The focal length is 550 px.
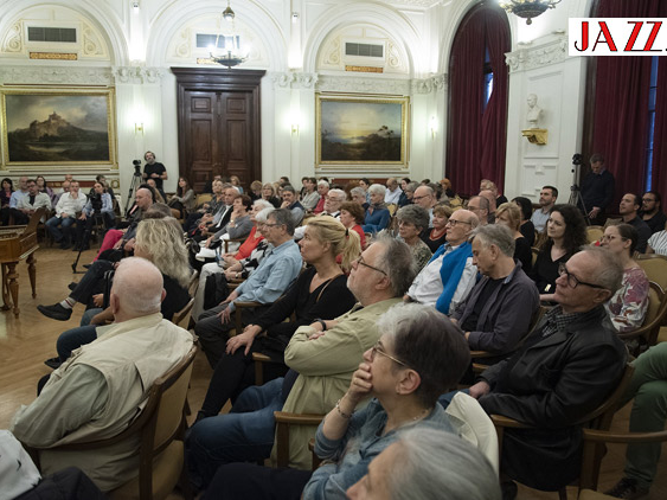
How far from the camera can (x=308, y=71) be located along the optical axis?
13863mm

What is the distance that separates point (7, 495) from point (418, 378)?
3.77ft

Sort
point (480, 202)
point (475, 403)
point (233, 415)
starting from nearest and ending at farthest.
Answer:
point (475, 403)
point (233, 415)
point (480, 202)

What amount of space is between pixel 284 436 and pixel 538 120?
9435 mm

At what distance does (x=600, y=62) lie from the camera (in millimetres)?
9004

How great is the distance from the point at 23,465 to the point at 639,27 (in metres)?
9.50

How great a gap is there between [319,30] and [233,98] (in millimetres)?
2753

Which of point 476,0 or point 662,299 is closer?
point 662,299

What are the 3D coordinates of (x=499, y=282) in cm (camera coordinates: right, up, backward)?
(95, -19, -320)

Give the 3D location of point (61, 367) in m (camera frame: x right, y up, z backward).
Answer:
(-1.06, -0.46, -2.12)

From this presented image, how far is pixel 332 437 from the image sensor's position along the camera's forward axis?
5.90 feet

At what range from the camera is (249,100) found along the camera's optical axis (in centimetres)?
1390

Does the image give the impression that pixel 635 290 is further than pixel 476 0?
No

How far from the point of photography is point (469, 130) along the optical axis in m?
13.1

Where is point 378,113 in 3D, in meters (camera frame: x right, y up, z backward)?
(1.19, 3.63, -14.68)

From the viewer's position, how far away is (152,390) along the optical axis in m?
2.02

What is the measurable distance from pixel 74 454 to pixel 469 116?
12.4m

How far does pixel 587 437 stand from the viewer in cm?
220

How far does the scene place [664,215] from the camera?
7.27 meters

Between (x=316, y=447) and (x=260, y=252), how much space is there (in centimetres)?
353

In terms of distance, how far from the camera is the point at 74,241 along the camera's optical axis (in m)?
11.5

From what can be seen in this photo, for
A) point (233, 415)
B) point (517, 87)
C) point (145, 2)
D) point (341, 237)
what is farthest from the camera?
point (145, 2)

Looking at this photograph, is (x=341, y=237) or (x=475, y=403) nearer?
(x=475, y=403)
